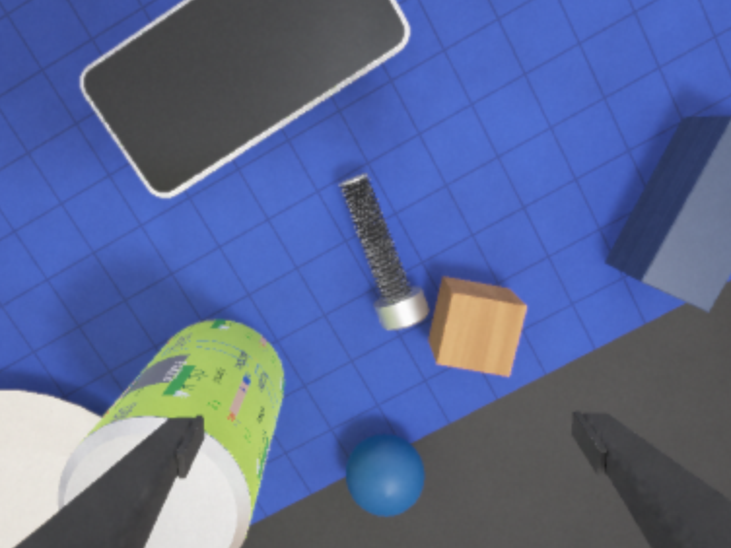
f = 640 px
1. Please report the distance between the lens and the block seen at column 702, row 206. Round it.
Seen from the camera, the block seen at column 702, row 206 lies at a depth of 0.28 m.
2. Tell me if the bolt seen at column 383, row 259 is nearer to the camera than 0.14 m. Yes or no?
No.
